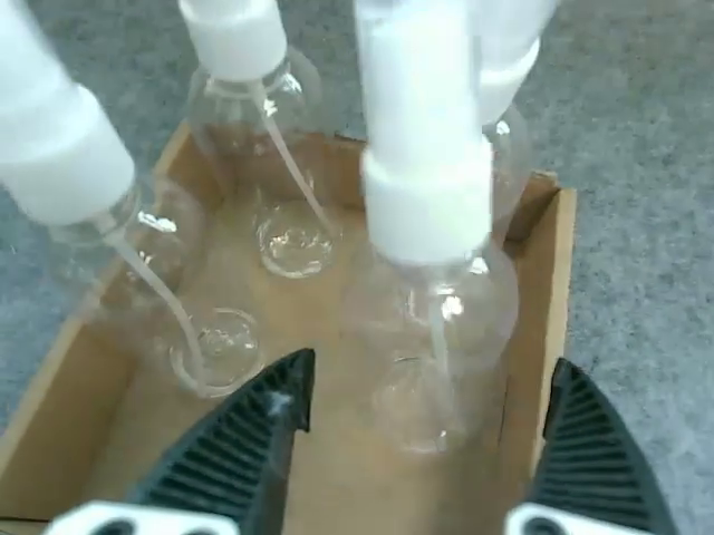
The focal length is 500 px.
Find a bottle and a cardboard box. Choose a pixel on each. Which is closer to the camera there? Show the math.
Bottle: at (257, 119), depth ≈ 14.1 cm
Cardboard box: at (97, 417), depth ≈ 17.7 cm
Comparison: 14.1 < 17.7
Answer: bottle
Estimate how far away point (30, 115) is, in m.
0.08
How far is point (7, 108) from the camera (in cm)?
8.3
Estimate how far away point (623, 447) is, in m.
0.09
